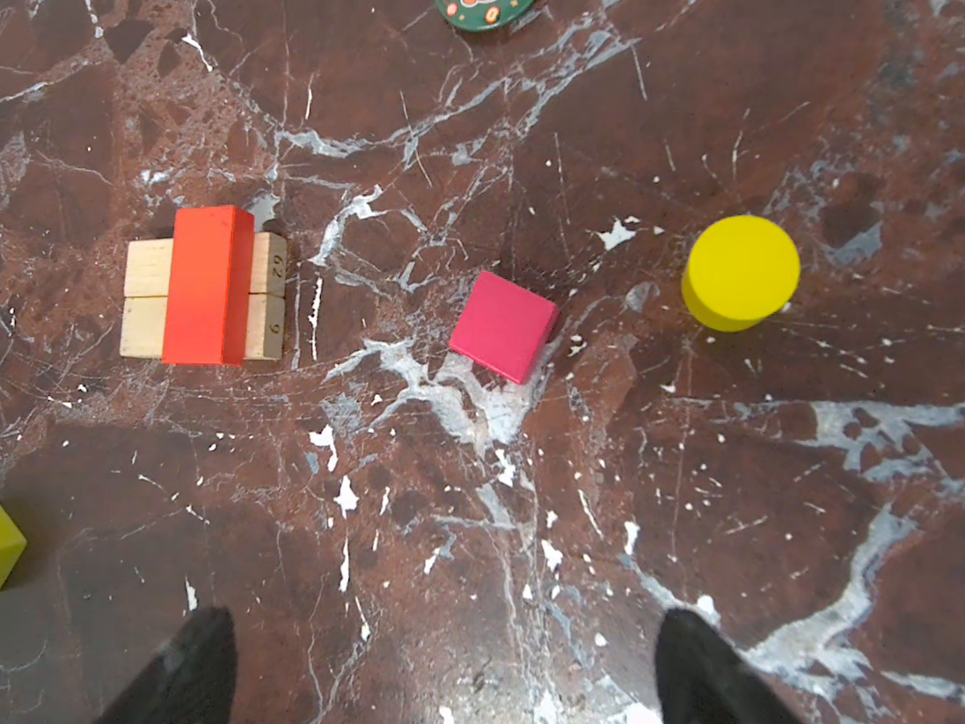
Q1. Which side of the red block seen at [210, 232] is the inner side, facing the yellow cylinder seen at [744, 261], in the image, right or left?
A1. right

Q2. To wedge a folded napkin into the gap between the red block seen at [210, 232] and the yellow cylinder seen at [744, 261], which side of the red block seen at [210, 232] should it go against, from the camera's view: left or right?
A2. right

